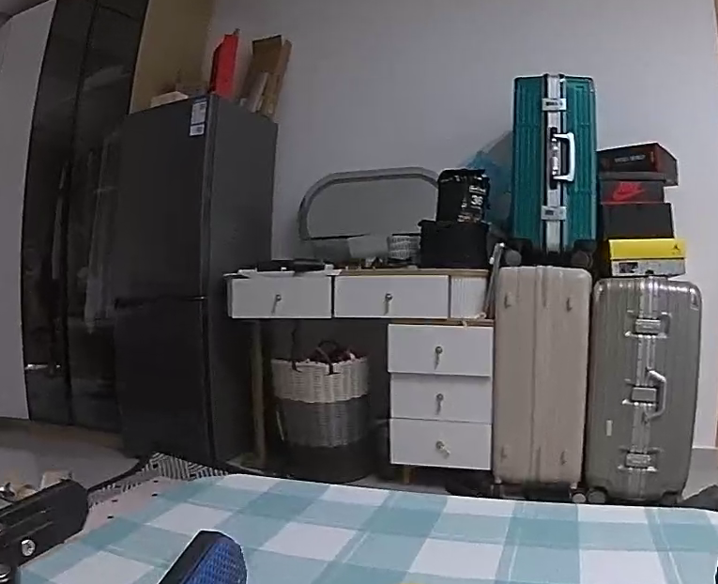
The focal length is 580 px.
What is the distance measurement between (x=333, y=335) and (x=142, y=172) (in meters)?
1.07

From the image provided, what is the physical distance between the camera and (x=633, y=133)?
205.0 cm

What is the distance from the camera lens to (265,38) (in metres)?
2.60

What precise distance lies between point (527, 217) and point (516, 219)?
4.0 cm

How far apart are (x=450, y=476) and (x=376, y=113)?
1.53 m

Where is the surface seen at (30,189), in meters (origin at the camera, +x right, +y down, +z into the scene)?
(-1.755, -0.594, 2.665)

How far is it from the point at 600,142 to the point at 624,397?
1073 millimetres

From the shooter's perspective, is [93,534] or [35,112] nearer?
[93,534]

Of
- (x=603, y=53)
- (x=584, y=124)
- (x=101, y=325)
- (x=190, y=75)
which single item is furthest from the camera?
(x=190, y=75)

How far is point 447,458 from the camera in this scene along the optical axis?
1.83 meters

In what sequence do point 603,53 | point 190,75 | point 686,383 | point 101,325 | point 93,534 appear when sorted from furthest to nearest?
point 190,75 → point 101,325 → point 603,53 → point 686,383 → point 93,534

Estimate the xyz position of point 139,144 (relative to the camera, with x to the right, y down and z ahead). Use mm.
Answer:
(-944, -639, 2269)

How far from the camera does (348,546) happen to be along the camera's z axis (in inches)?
20.14

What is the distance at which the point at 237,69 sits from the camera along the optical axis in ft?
8.80

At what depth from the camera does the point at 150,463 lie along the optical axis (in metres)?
2.14

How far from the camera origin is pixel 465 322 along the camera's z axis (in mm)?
1819

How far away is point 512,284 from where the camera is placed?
5.701 feet

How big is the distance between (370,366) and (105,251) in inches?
53.58

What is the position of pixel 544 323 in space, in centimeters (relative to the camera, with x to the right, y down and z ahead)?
(56.5, 9.1, 169.5)

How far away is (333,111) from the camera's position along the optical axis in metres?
2.51

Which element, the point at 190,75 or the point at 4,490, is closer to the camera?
the point at 4,490

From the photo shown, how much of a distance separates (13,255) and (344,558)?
2.93 meters

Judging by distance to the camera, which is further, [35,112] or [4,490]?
[35,112]
